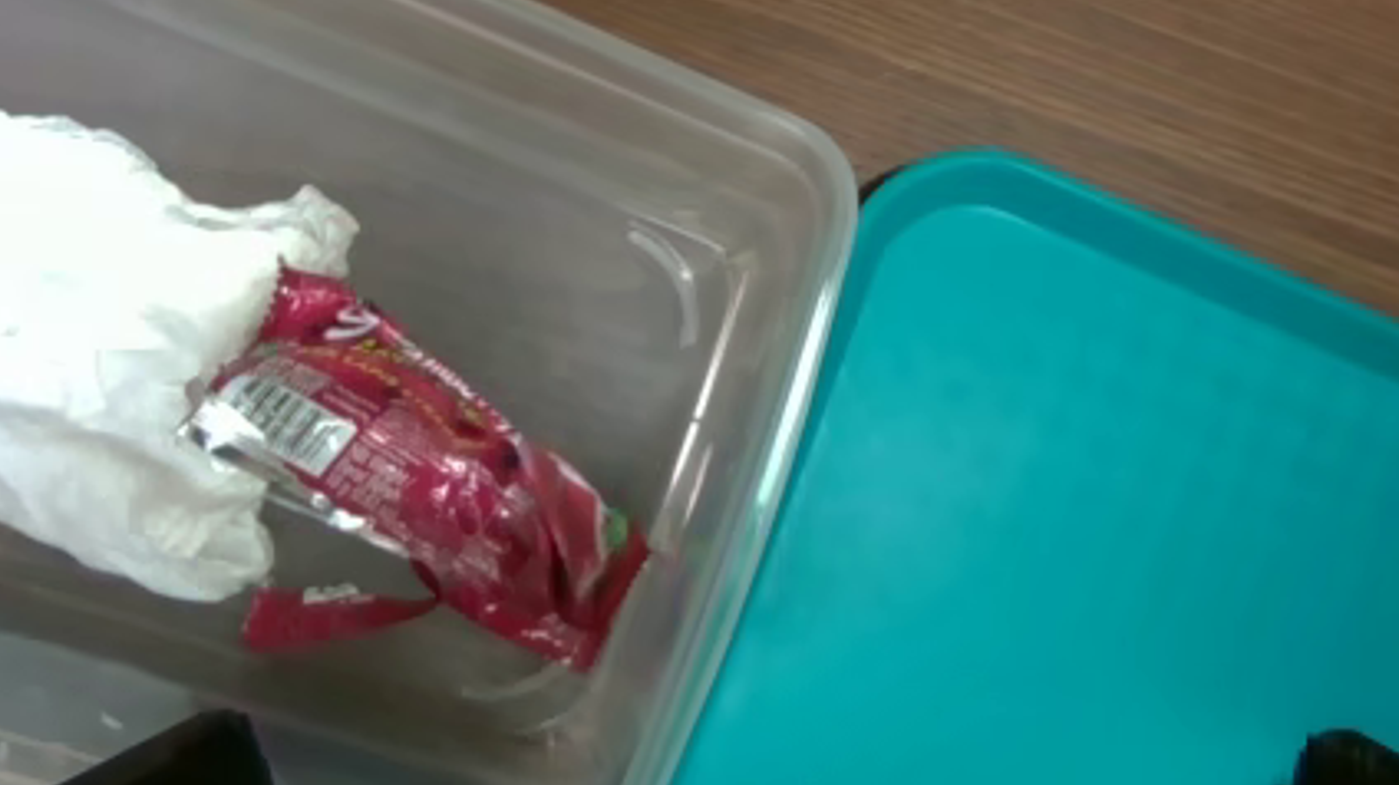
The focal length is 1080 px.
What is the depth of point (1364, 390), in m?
0.37
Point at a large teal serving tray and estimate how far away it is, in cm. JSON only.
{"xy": [1192, 522], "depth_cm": 35.7}
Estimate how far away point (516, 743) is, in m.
0.32
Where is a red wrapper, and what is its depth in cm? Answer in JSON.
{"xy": [334, 407], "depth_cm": 25.0}
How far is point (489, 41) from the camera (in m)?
0.23
